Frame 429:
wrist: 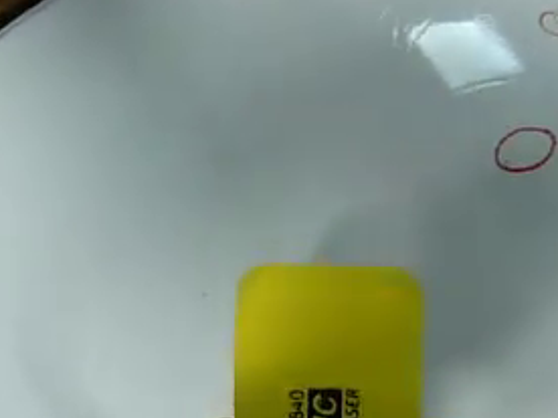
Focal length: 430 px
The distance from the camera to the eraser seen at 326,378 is 0.093 m.
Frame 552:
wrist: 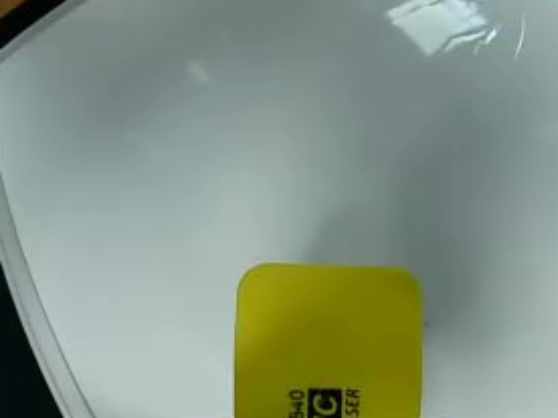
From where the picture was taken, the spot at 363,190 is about 0.196 m away.
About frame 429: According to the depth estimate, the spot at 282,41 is 0.242 m from the camera.
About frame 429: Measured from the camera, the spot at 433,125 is 0.206 m away.
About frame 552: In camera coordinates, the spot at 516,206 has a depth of 0.185 m.
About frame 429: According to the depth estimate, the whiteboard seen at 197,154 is 0.221 m from the camera.
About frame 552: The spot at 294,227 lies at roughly 0.195 m from the camera.
